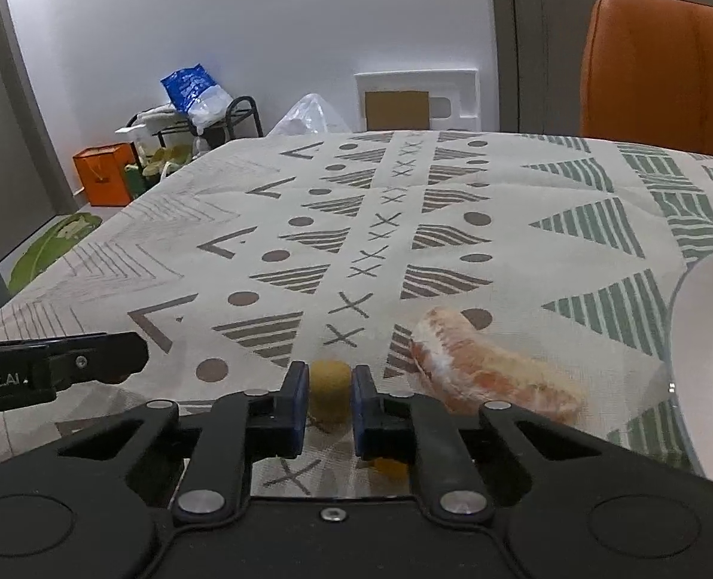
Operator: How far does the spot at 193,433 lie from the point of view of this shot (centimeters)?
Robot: Around 8.4 cm.
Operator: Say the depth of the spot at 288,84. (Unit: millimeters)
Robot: The spot at 288,84 sits about 1679 mm away.
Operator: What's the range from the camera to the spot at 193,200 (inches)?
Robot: 15.3 in from the camera.
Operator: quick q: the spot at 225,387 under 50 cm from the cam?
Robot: yes
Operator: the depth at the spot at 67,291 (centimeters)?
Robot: 29.1 cm.
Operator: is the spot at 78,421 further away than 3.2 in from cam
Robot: yes
